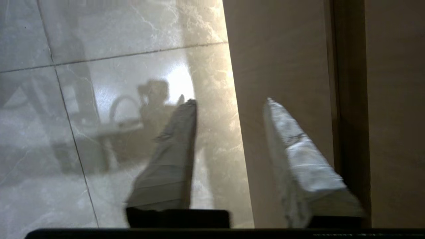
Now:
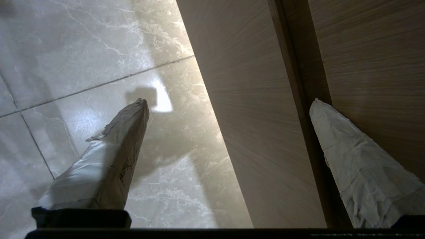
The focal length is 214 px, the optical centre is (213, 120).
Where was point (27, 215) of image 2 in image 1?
[43, 163]
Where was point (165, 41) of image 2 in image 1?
[198, 24]
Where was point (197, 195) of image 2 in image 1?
[201, 178]
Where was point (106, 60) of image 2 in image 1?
[140, 32]
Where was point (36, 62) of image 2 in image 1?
[77, 23]
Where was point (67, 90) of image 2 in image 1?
[100, 54]
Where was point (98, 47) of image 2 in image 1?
[135, 19]
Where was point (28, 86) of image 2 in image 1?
[65, 44]
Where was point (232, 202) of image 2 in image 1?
[233, 191]
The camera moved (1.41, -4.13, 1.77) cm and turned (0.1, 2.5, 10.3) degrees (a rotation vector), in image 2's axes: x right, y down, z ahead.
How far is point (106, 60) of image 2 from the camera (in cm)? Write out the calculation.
Same point in image 1: (140, 32)
Lens distortion: small
Without the rotation = (140, 32) rotated by (-0.1, -2.5, -10.3) degrees = (115, 46)
Shift in y = 46 − 60 = -14 px
Pixels from centre = 46 − 120 = -74 px
Depth = (focal length × move down − pixels from centre × move ahead) ÷ shift = (214 × (-4.13) − (-74) × 1.77) ÷ (-14) = (-883.82 − (-130.98)) ÷ (-14) = -752.84 ÷ (-14) = 53.8 cm
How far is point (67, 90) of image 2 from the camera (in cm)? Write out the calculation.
Same point in image 1: (100, 54)
Lens distortion: small
Without the rotation = (100, 54) rotated by (-0.1, -2.5, -10.3) degrees = (78, 75)
Shift in y = 75 − 90 = -15 px
Pixels from centre = 75 − 120 = -45 px
Depth = (focal length × move down − pixels from centre × move ahead) ÷ shift = (214 × (-4.13) − (-45) × 1.77) ÷ (-15) = (-883.82 − (-79.65)) ÷ (-15) = -804.17 ÷ (-15) = 53.6 cm
